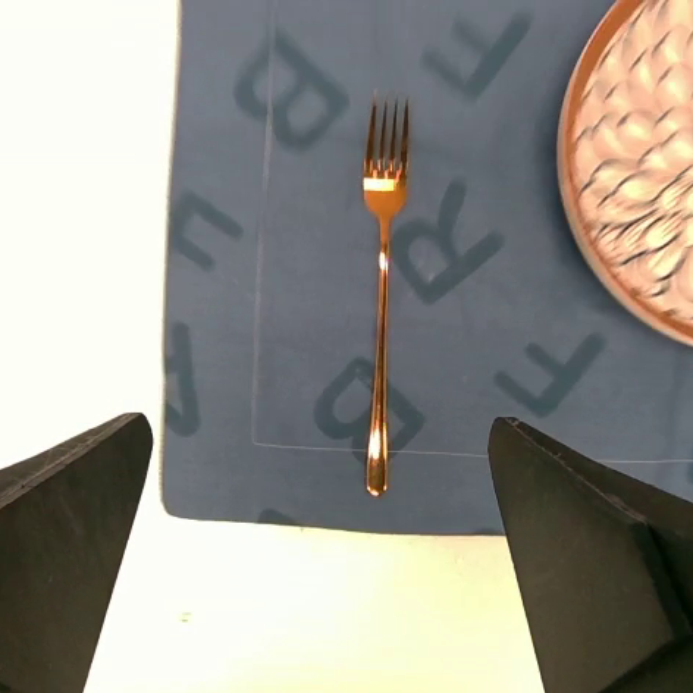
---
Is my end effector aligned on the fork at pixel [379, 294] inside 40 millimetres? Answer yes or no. no
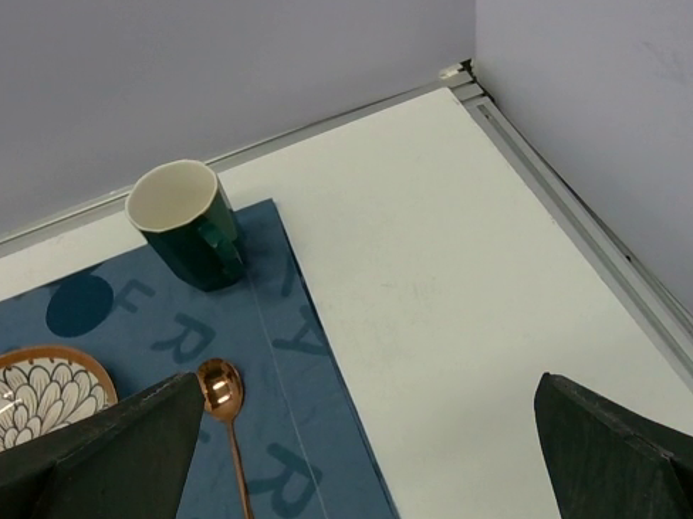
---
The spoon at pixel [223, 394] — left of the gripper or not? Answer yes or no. yes
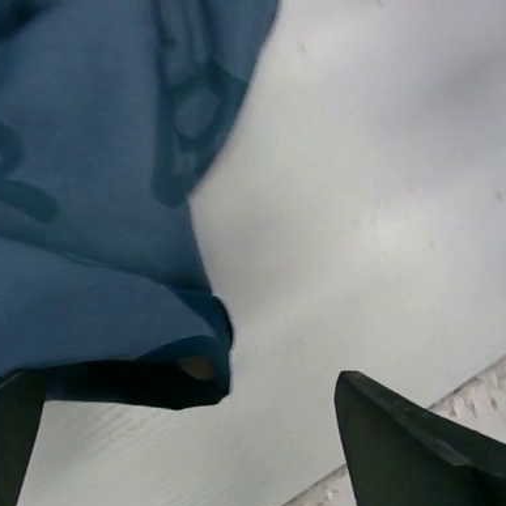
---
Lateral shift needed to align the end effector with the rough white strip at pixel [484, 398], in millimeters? 176 millimetres to the right
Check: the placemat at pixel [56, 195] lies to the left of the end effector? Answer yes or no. yes
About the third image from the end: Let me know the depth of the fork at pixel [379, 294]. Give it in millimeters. ~314 millimetres
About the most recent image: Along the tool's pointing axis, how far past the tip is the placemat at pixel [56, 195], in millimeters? ~97 millimetres
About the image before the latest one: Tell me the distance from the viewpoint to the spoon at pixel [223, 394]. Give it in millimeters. ~475 millimetres
